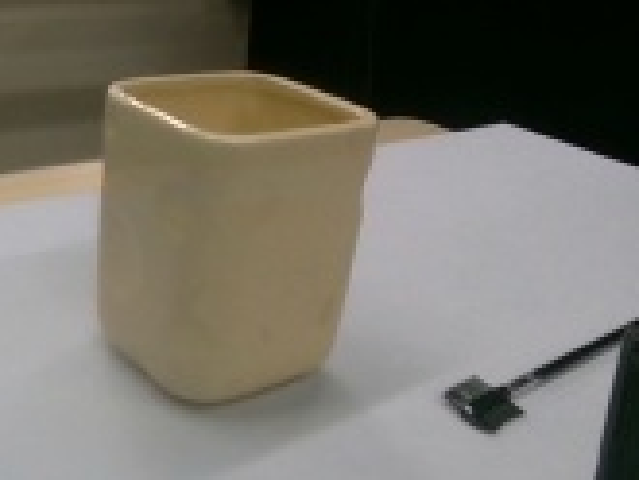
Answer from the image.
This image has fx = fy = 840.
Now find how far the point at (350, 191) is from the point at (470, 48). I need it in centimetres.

About 121.3 centimetres.

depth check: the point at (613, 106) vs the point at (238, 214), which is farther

The point at (613, 106).

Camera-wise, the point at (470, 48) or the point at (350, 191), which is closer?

The point at (350, 191).

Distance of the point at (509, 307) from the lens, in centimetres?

About 44.9 centimetres.

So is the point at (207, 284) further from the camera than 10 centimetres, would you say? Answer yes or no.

Yes.

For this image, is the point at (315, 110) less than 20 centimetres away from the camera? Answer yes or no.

No.

